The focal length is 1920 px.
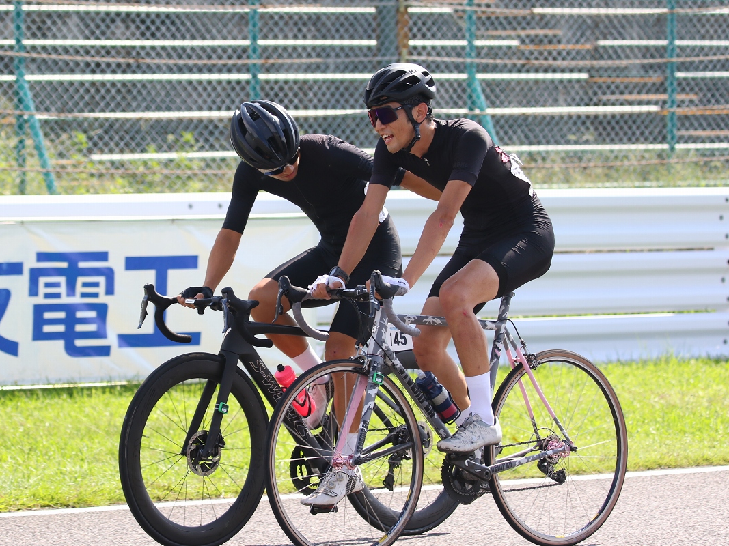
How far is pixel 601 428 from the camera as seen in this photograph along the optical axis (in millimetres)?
12290

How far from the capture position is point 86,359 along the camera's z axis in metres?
14.0

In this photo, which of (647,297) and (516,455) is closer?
(516,455)

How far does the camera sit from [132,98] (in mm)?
21951

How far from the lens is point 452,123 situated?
29.3 ft

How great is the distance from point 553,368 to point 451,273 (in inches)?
230

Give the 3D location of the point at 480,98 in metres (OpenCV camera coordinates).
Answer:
(1.29, -1.93, 21.30)

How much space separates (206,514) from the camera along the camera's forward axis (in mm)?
8952

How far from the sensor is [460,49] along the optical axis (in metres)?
24.1

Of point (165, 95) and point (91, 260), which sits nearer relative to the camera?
point (91, 260)

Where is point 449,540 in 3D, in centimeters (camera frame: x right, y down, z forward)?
(40, 125, 898)

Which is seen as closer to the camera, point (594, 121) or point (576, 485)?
point (576, 485)

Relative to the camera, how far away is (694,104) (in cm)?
2569

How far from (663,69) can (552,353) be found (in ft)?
59.9

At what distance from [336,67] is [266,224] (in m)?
9.07

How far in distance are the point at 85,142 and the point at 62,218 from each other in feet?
20.4

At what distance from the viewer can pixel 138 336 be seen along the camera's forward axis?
1414cm

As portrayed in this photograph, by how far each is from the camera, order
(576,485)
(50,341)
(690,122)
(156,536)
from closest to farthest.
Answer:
1. (156,536)
2. (576,485)
3. (50,341)
4. (690,122)

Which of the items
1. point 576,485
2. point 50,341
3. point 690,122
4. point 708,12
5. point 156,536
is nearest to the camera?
point 156,536

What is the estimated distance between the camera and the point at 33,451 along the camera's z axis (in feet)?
38.0

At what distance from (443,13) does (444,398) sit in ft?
50.6

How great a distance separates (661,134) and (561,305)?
340 inches

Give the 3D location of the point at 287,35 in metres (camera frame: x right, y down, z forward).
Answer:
(-0.96, -2.99, 24.20)
